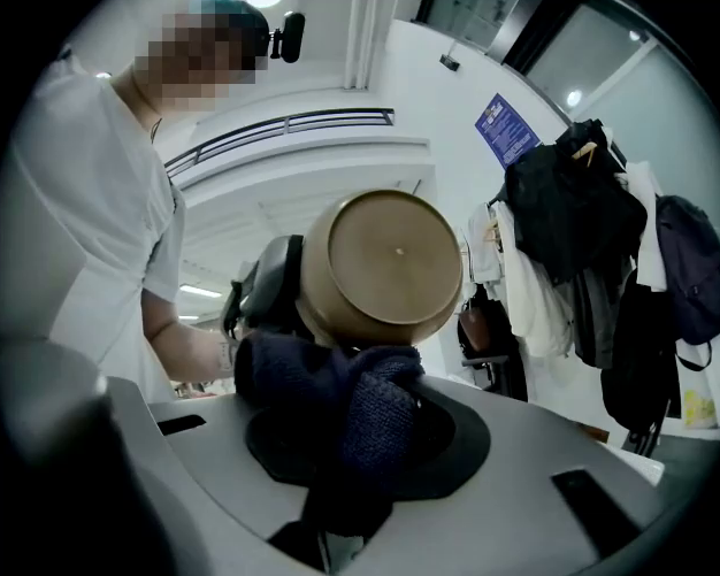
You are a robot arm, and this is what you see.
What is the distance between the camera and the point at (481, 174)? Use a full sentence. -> Along the camera's viewing axis, the point at (481, 174) is 0.90 meters out.
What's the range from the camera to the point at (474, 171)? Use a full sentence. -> From where the picture was taken, the point at (474, 171) is about 0.96 meters away.
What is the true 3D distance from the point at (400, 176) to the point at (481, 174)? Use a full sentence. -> The segment joining the point at (400, 176) and the point at (481, 174) has a length of 0.86 meters.
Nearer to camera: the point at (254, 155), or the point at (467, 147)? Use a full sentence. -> Between the point at (254, 155) and the point at (467, 147), the lens is nearest to the point at (467, 147).
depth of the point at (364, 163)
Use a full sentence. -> The distance from the camera to the point at (364, 163) comes out to 1.37 meters.
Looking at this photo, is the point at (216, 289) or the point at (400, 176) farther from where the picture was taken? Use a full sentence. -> As for the point at (216, 289) and the point at (400, 176), the farther away is the point at (216, 289).
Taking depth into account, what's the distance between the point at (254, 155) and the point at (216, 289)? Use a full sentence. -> As the crow flies, the point at (254, 155) to the point at (216, 289) is 3.60 meters.
